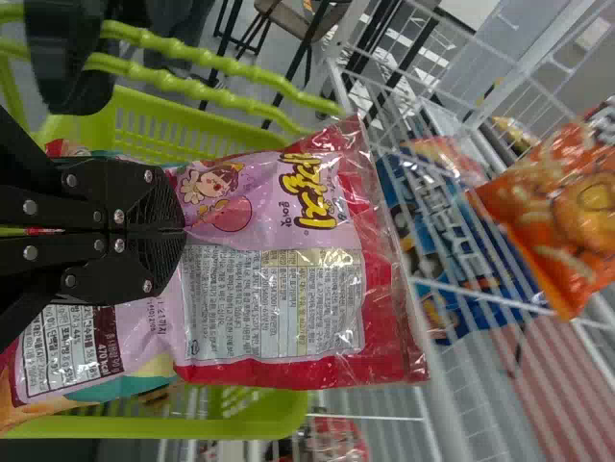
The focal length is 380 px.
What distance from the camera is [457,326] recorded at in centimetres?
39.3

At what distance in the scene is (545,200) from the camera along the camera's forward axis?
13.12 inches

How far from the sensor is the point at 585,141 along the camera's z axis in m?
0.336

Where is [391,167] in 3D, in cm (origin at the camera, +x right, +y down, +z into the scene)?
(10.5, -8.0, 49.8)

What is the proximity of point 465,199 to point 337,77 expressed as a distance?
7.99 inches

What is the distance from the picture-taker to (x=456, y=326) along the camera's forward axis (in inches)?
15.52

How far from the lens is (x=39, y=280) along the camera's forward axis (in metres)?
0.104

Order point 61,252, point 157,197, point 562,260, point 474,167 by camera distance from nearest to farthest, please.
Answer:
point 61,252
point 157,197
point 562,260
point 474,167

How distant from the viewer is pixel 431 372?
202 millimetres

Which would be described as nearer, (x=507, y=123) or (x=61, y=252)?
(x=61, y=252)

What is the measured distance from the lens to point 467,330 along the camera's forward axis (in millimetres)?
386

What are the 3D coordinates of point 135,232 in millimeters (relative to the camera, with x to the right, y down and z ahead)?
(-66, 1, 142)

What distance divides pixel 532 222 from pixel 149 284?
325mm

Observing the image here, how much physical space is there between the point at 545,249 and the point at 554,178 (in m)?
0.065

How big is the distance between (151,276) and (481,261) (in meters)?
0.347

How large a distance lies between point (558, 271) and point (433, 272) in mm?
126

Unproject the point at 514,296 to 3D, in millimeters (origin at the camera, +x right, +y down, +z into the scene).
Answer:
(196, 66, 364)

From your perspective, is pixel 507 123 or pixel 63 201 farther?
pixel 507 123

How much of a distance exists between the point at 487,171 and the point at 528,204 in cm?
16.5

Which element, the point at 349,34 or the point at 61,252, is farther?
the point at 349,34

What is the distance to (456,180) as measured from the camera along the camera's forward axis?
461 mm

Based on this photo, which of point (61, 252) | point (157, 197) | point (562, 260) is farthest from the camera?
point (562, 260)

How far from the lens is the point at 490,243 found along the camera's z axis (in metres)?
0.392
